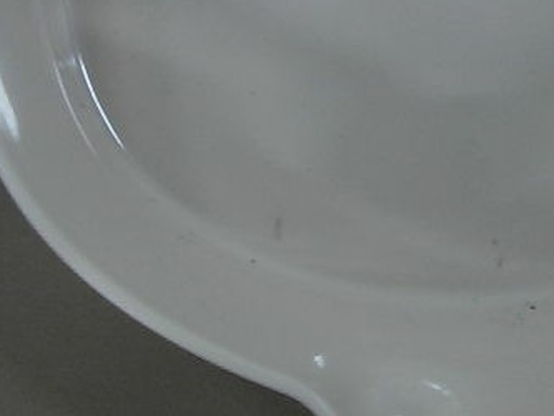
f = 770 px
### how far between the point at (x=443, y=228) and the beige dustpan at (x=420, y=80)
[centimeters]
It comes to 4.0 centimeters.

### distance camera the point at (x=80, y=19)
[centimeters]
Close to 20.1 centimeters.

### Need depth of the point at (x=301, y=32) from the camera. [centimeters]
Maybe 20.2 centimeters.

### i need the depth for the beige dustpan at (x=420, y=80)
[centimeters]
I'd estimate 20.4 centimeters.

### please estimate depth for the point at (x=262, y=395)
[centimeters]
I'd estimate 21.0 centimeters.

### From this vantage point, how far off is the point at (x=350, y=313)? [centimeters]
It's roughly 20.3 centimeters from the lens.

